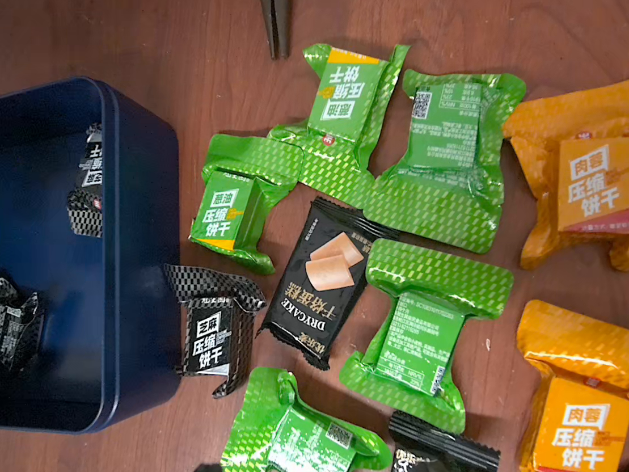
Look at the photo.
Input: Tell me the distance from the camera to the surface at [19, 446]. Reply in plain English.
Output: 0.287 m, roughly.
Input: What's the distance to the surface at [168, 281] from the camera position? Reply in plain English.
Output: It's about 0.240 m away.
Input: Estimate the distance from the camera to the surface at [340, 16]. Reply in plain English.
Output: Approximately 0.242 m.
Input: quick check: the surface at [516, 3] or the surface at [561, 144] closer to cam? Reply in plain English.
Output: That would be the surface at [561, 144].
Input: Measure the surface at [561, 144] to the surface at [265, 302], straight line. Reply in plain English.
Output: 0.166 m or so.
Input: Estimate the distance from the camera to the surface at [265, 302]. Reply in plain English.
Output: Estimated at 0.217 m.
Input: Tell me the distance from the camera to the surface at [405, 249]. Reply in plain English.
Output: It's roughly 0.194 m from the lens.
